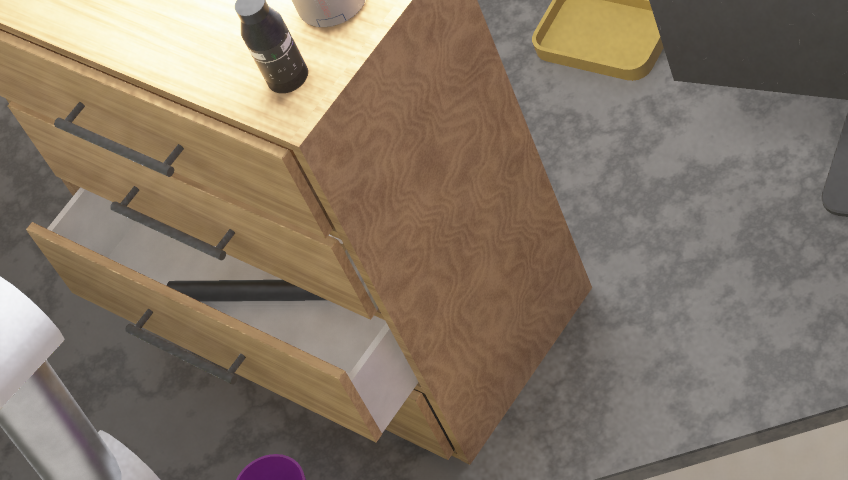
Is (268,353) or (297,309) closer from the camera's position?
(268,353)

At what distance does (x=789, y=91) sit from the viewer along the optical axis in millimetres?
2649

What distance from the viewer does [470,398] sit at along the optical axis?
2578mm

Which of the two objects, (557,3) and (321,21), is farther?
(557,3)

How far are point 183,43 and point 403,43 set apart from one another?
0.738 ft

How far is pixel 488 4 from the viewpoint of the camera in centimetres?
303.6

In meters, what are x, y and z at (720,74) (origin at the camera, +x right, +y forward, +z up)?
(0.350, 2.668, 0.195)

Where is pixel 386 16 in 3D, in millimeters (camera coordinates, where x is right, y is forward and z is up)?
(-37, 2209, 218)

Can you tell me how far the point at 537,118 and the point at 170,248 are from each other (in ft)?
1.68

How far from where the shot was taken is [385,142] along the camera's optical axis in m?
2.26

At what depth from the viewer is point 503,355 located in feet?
8.55

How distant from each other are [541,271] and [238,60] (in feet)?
1.77

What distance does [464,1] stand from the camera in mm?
2288

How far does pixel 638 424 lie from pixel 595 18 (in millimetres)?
622

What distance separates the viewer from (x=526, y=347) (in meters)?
2.64

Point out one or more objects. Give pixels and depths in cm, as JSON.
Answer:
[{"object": "bottle", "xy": [271, 46], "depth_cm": 213.5}]

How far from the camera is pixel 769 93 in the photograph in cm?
281.8

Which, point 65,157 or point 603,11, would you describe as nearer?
point 65,157
